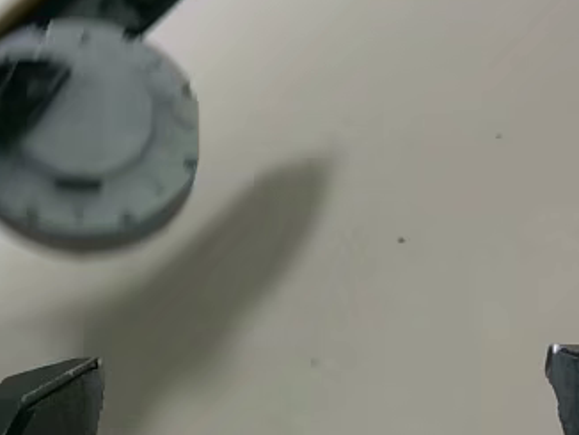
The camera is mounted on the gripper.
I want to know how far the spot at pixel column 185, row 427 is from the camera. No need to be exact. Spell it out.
Twenty-four centimetres
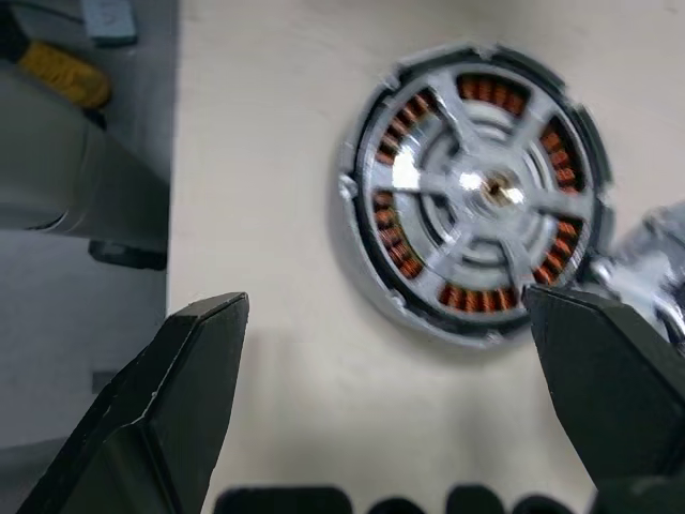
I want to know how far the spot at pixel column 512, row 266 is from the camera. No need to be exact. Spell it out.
Fifteen centimetres
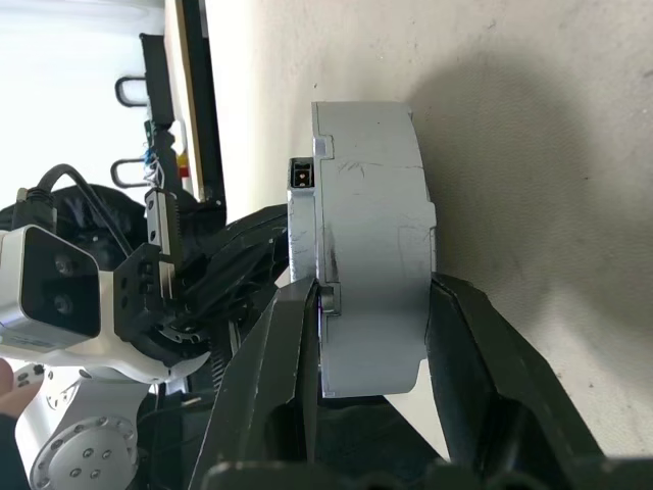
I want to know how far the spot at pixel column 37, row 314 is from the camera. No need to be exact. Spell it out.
Fourteen centimetres
